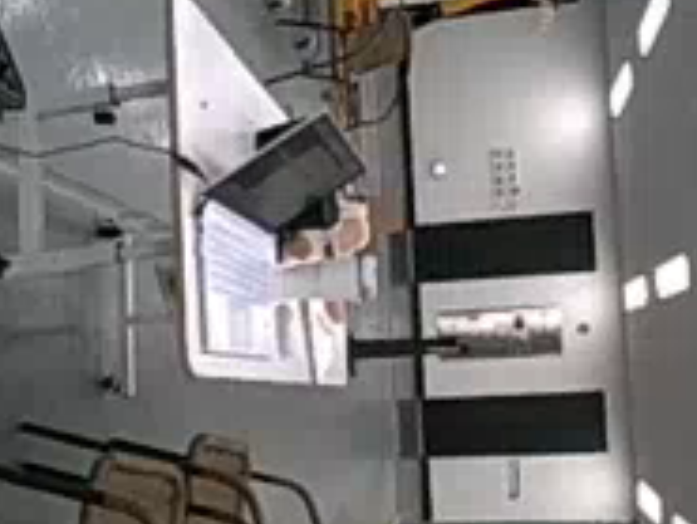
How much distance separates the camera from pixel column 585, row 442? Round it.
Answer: 941 centimeters.
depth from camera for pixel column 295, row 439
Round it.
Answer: 466 centimeters.
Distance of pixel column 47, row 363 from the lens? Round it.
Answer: 207 centimeters.
